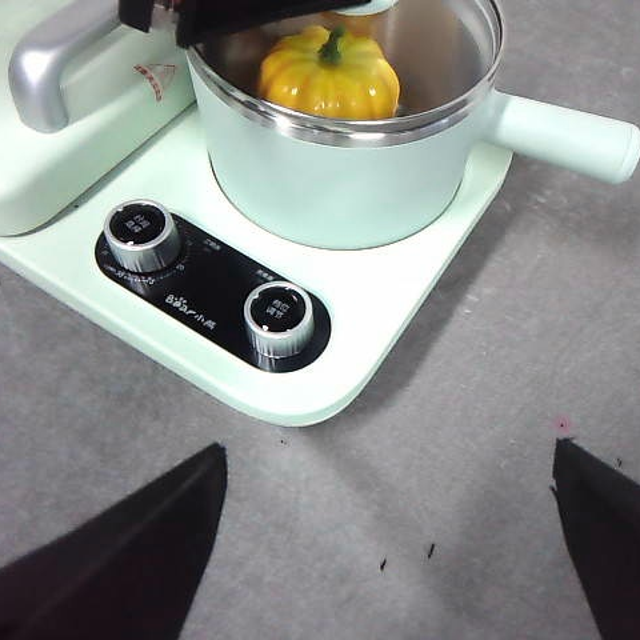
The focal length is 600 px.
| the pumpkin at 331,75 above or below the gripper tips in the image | above |
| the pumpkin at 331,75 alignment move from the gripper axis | left 0.031 m and up 0.077 m |
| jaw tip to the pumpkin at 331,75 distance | 0.265 m |
